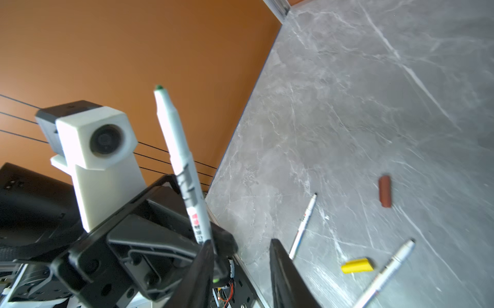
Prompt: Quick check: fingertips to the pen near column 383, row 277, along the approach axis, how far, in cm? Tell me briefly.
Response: Still 6.9 centimeters.

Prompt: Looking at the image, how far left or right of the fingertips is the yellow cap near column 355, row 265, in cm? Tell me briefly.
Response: Close to 16.7 centimeters right.

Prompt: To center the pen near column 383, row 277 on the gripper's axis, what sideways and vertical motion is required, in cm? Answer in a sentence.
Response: The offset is 19.0 centimeters right and 15.8 centimeters down.

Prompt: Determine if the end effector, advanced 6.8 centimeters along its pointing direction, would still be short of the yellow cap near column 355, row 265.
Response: yes

